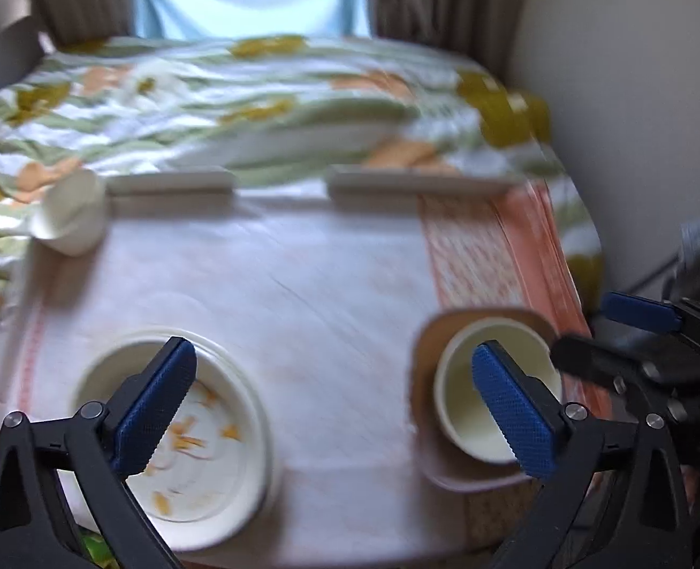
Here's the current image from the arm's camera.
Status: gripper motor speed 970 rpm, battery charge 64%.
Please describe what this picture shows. The picture shows a gripper with blue pads above a cloth-covered surface holding several pale dishes, with floral bedding behind it.
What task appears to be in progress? Handling or clearing dishes
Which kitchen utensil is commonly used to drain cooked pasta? A colander
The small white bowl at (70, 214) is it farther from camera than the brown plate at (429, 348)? yes
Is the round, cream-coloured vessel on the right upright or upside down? The cream-coloured vessel is upright.
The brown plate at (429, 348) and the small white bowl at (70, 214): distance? 45.3 centimeters
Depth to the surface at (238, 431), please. 22.4 centimeters
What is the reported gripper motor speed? The reported gripper motor speed is 970 rpm.
